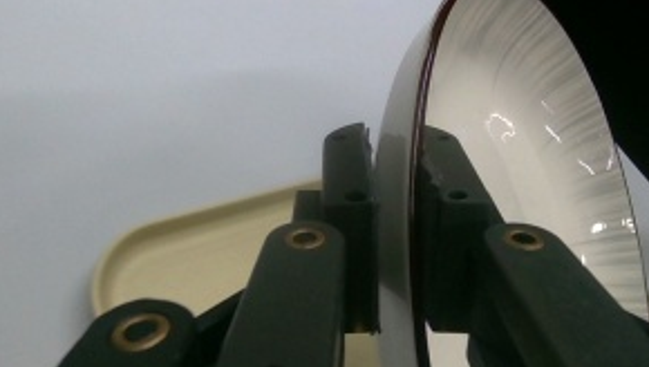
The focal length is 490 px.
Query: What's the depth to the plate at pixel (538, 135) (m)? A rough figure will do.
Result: Roughly 0.20 m
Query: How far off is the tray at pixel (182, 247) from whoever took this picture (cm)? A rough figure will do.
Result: Roughly 24 cm
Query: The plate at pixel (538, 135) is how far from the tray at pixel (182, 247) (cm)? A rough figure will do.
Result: Roughly 17 cm
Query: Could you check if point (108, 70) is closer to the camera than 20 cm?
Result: No
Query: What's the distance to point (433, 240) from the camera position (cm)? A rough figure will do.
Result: Roughly 9 cm
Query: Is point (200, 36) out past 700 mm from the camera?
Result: No
